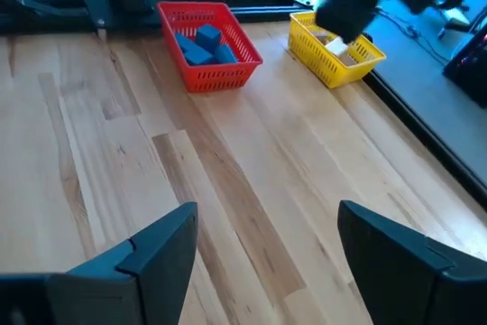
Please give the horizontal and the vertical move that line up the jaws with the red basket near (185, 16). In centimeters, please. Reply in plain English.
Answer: Go 10.4 cm to the left and 11.1 cm up.
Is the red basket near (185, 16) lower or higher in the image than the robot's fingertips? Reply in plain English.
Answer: The red basket near (185, 16) is higher in the image.
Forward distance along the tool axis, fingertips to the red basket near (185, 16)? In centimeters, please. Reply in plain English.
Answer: 42.2 cm or so.
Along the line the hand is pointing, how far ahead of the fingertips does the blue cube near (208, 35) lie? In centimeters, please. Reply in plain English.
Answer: About 39.9 cm, forward only.
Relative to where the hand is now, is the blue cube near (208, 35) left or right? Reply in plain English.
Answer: Left, as far as I can tell.
